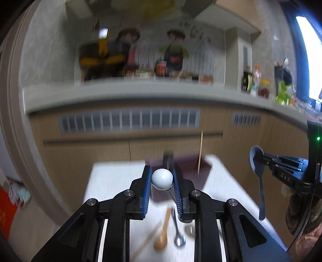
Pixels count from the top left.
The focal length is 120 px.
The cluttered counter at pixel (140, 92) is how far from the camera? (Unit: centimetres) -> Approx. 38.8 cm.
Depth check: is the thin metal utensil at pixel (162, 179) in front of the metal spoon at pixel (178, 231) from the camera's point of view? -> Yes.
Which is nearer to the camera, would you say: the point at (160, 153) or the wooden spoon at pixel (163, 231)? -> The wooden spoon at pixel (163, 231).
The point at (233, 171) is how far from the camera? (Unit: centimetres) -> Approx. 71.5 cm.
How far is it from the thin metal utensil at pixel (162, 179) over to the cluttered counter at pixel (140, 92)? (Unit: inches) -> Approx. 13.5 in.
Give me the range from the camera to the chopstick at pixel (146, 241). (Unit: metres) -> Approx. 0.216 m.
